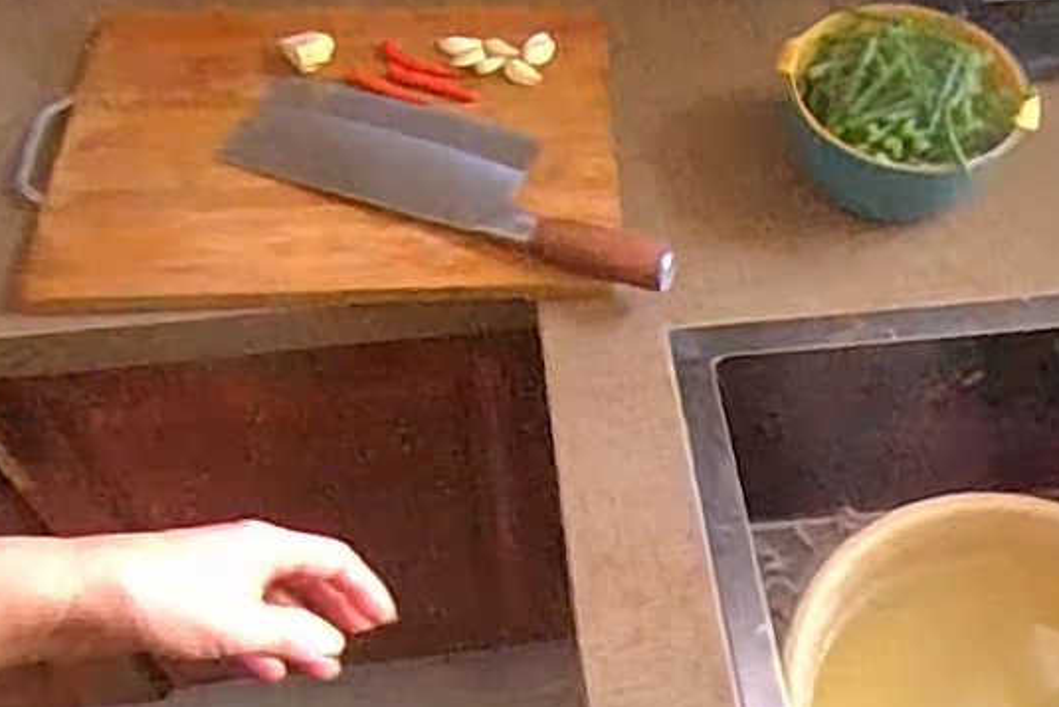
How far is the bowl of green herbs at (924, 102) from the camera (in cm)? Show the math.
Edge pixels: (787, 110), (1041, 110)
Real size ≈ 17.2 cm
Size in pixels = 1041 − 787 = 254 px
Focal length ≈ 1150 px
Distance = focal length × real size / size in pixels = 1150 × 17.2 / 254 = 77.9 cm
